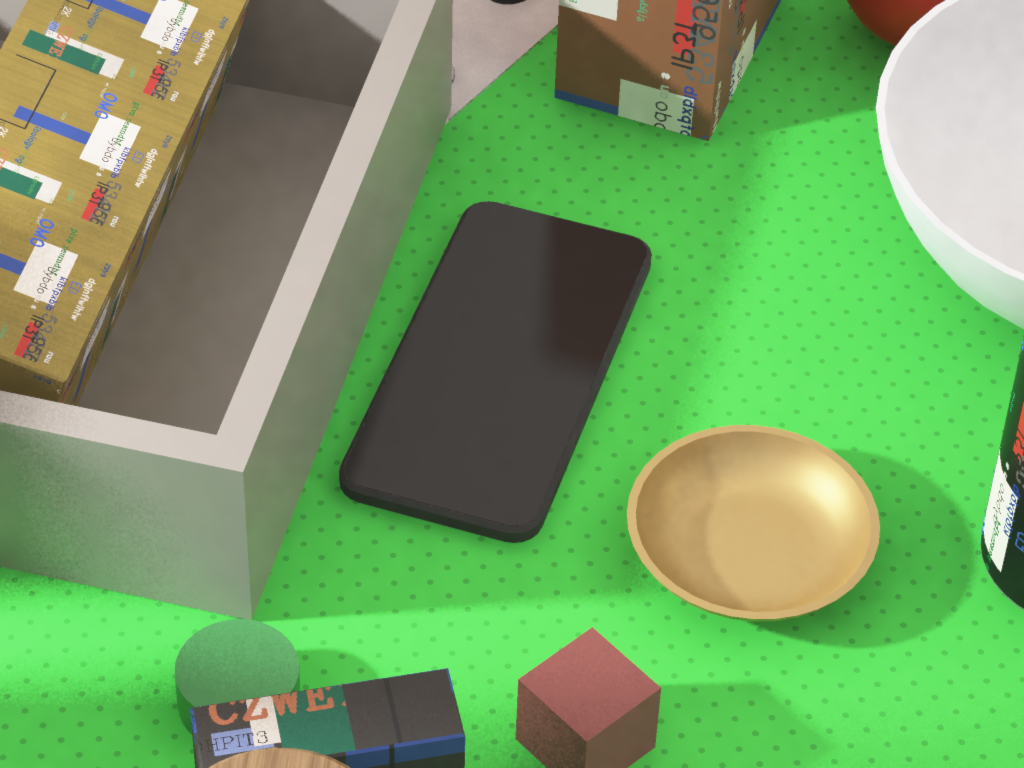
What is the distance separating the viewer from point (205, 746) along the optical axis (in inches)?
34.80

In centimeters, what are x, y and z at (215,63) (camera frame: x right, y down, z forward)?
(-10.6, -11.5, 109.8)

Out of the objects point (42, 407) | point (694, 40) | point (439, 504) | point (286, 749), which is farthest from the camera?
point (694, 40)

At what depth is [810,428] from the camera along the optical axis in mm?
1082

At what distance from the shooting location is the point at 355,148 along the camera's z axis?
3.483 feet

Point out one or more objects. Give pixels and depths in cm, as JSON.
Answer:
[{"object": "cap", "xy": [233, 665], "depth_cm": 98.2}, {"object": "cube", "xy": [587, 707], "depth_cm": 95.8}]

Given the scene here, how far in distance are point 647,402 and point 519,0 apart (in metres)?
0.218

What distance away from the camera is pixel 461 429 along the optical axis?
1066mm

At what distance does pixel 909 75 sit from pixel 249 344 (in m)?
0.261

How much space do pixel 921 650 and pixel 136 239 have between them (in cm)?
30.0

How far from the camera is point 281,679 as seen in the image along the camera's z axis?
0.979m

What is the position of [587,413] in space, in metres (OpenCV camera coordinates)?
(0.026, 0.010, 1.077)

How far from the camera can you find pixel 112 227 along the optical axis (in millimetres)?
1038

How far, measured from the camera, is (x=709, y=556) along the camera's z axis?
1036 mm

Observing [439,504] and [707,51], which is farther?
[707,51]

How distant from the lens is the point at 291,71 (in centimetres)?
117.7

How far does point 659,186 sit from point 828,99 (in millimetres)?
85

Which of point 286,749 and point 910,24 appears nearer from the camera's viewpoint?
point 286,749
